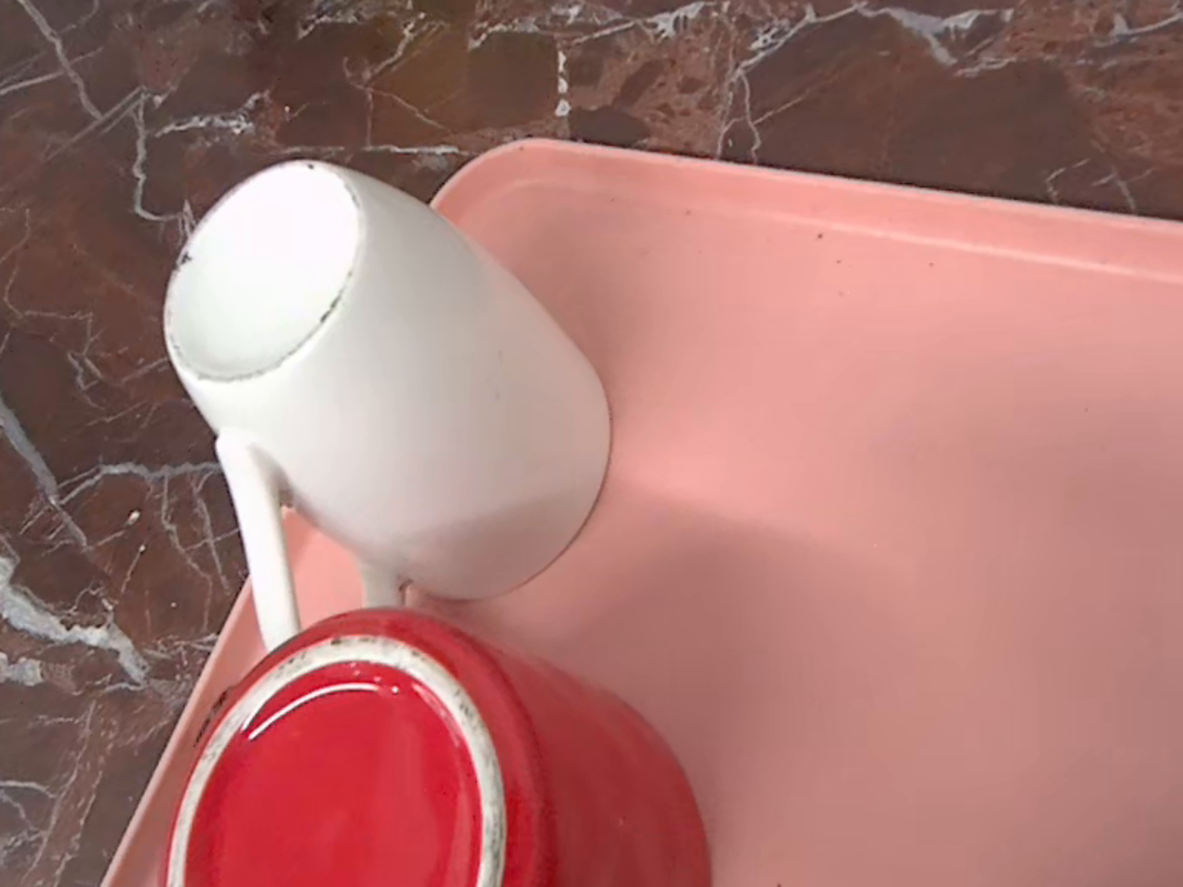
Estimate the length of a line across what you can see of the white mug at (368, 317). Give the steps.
Actual span ≈ 11.3 cm
Endpoints: (317, 161), (460, 598)
Span in the image = √((460 - 317)² + (598 - 161)²) = 460 px
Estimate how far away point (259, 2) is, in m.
0.455
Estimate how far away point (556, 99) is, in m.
0.361
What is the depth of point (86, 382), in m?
0.399
